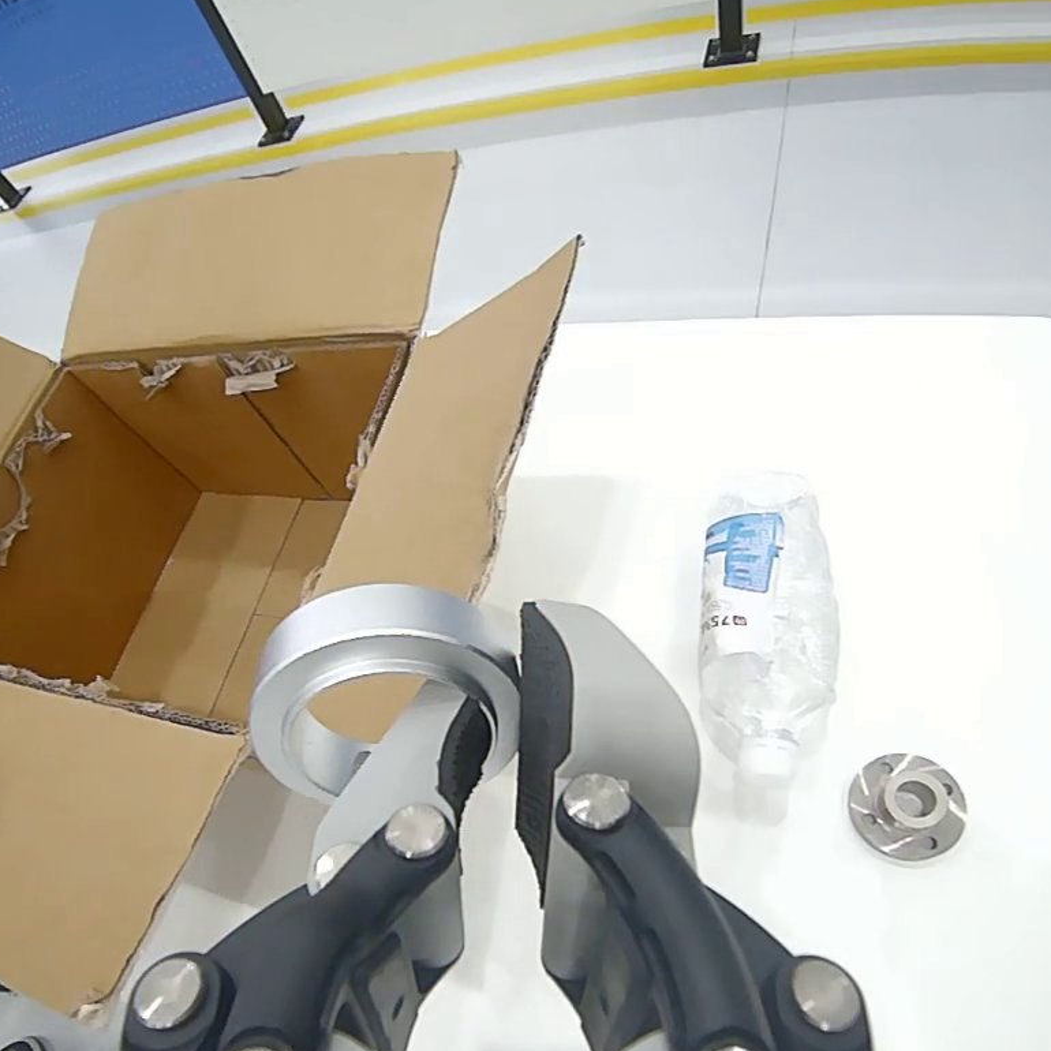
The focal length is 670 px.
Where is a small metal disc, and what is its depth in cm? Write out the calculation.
Pixel: (902, 810)
Edges: (869, 846), (945, 770)
Span in the image = √((945 − 869)² + (846 − 770)²) = 107 px
Physical span ≈ 5.8 cm
Distance = focal length × physical span / span in the image = 670 × 5.8 / 107 = 36.3 cm
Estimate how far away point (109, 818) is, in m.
0.286
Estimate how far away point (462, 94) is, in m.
1.910
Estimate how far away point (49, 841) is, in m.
0.285
